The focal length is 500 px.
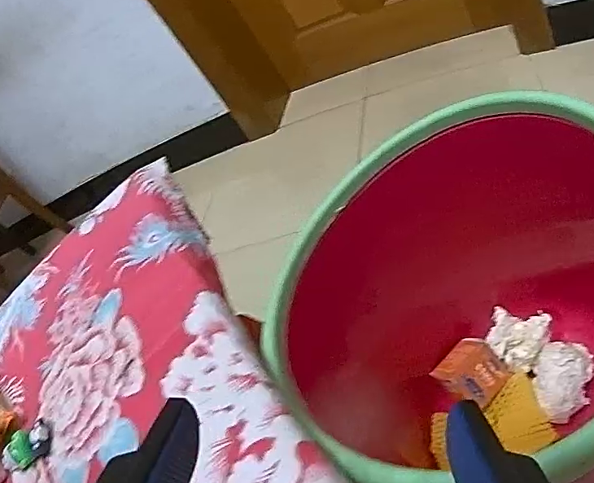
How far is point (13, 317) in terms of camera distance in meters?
0.452

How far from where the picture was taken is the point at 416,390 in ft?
1.378

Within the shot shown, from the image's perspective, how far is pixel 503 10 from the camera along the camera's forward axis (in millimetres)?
1312

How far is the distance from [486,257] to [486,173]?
0.093 metres

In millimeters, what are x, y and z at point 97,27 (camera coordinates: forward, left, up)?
(1355, 617, 664)

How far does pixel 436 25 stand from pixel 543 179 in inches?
50.79

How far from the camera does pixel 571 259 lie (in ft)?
1.193

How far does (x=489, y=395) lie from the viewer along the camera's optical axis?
0.403 meters

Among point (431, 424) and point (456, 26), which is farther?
point (456, 26)

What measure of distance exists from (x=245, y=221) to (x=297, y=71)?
0.605 m

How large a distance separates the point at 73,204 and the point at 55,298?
175.1 cm

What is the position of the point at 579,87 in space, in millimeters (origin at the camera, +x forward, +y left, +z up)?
(1031, -674, 386)

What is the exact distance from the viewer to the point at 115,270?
1.270ft

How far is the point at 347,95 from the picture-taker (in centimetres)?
150.0

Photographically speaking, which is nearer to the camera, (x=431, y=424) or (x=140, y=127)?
(x=431, y=424)

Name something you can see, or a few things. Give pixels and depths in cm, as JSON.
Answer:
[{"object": "orange carton", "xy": [472, 372], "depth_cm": 40.6}]

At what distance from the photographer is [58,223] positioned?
1913 mm

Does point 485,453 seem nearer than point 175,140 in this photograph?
Yes
